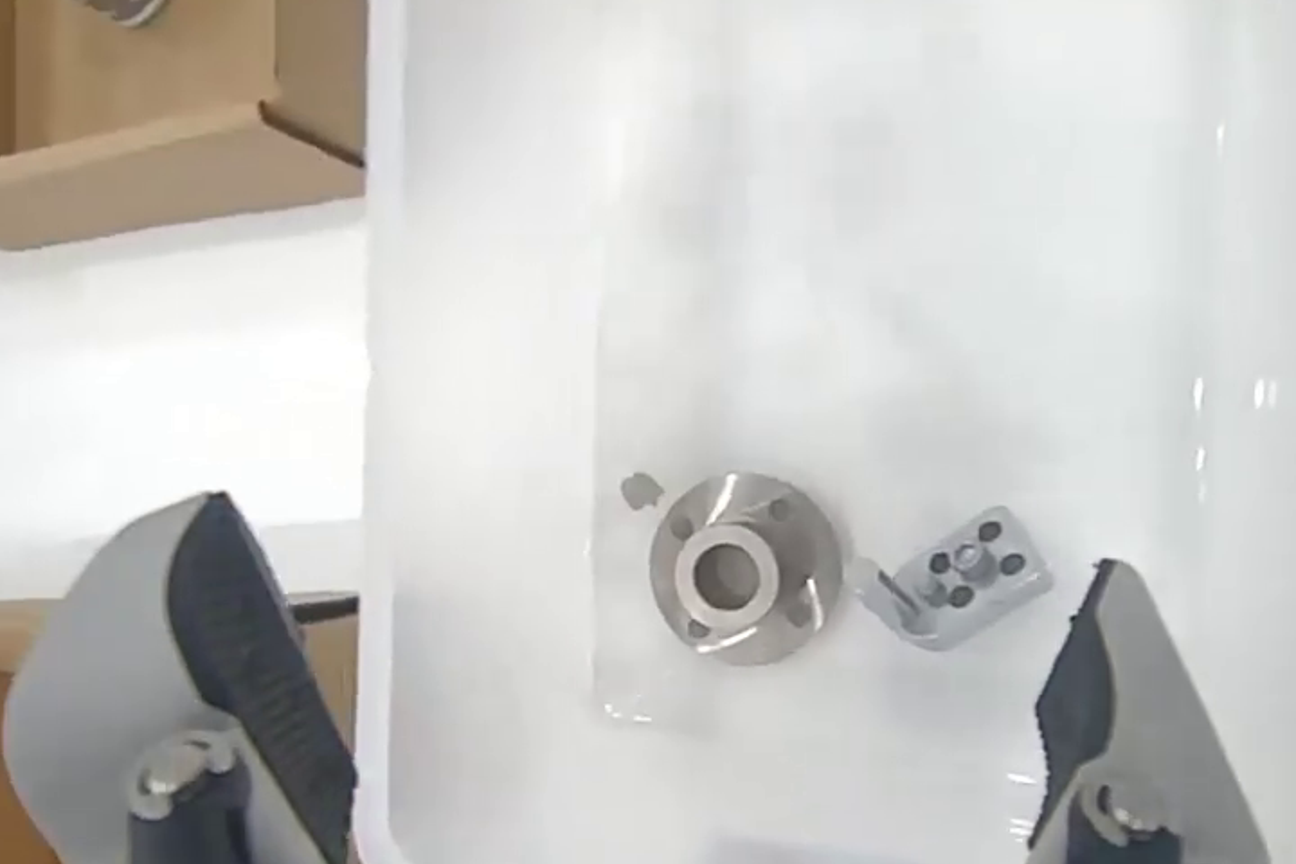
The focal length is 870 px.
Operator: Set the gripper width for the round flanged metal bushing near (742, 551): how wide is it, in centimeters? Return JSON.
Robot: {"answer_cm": 5.3}
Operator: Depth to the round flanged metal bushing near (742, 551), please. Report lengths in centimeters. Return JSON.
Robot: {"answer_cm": 23.8}
